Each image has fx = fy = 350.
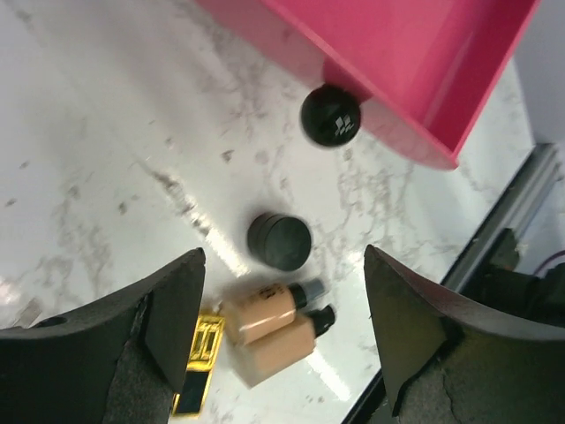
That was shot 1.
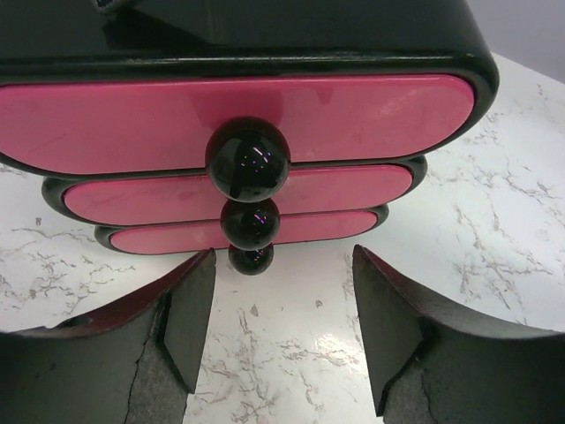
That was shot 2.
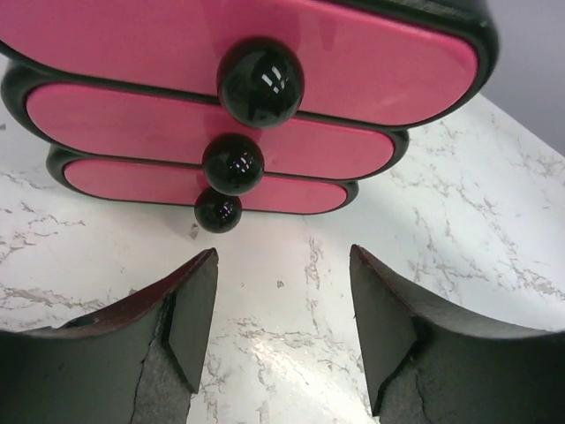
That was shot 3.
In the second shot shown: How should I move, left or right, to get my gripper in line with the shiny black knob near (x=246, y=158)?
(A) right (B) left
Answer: B
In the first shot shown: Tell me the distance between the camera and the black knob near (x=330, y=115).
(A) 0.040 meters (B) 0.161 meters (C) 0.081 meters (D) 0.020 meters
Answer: B
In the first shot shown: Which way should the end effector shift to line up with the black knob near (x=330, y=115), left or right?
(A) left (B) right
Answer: B
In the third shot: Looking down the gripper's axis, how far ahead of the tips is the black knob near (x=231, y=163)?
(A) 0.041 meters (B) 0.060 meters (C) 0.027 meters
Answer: A
